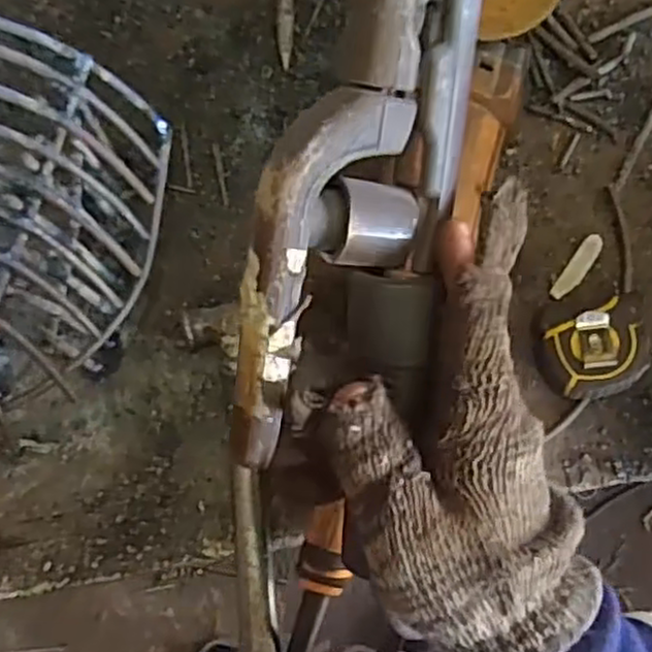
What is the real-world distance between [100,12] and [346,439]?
1.358ft

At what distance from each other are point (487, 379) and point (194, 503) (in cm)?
24.3

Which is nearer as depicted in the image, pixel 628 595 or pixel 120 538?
pixel 120 538

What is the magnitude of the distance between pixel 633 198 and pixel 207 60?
0.968 feet

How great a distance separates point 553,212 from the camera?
19.12 inches

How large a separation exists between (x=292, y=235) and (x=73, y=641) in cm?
124.6

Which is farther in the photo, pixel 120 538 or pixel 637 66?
pixel 637 66

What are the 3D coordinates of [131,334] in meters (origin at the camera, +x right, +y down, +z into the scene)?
(-0.118, 0.008, 0.475)

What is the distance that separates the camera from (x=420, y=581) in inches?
9.85

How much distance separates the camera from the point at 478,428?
10.02 inches

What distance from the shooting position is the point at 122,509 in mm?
438

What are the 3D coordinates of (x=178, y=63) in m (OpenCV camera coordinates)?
(-0.096, -0.171, 0.532)

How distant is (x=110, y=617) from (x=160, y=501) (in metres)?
0.962

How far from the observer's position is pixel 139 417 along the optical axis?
458 millimetres

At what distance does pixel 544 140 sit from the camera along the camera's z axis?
1.632 feet

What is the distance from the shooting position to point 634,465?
42.9 centimetres

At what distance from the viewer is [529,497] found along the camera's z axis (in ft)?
0.866

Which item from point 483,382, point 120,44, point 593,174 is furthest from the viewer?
point 120,44

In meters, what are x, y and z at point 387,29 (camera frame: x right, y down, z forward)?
(0.019, -0.088, 0.237)

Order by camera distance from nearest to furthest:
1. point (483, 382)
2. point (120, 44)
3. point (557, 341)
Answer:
point (483, 382) < point (557, 341) < point (120, 44)

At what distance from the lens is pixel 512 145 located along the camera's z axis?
0.498m

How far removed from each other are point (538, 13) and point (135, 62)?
263 millimetres
